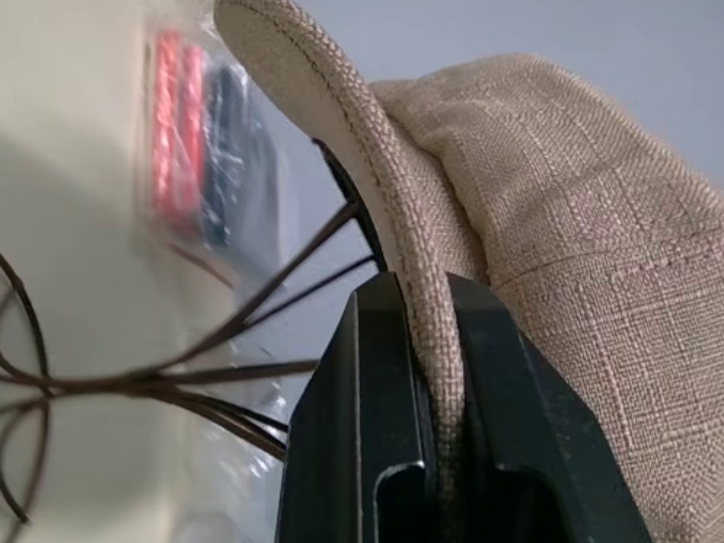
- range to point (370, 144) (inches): 3
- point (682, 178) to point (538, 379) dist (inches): 3
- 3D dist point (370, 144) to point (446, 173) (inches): 2
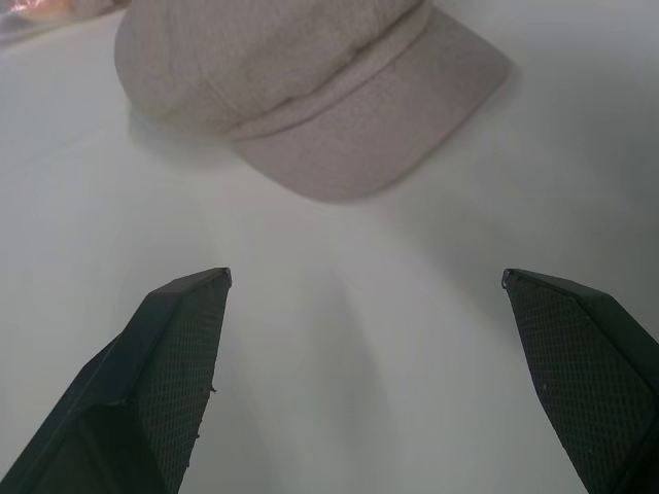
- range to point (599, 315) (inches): 3
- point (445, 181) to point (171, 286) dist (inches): 7
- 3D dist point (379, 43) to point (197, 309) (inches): 8
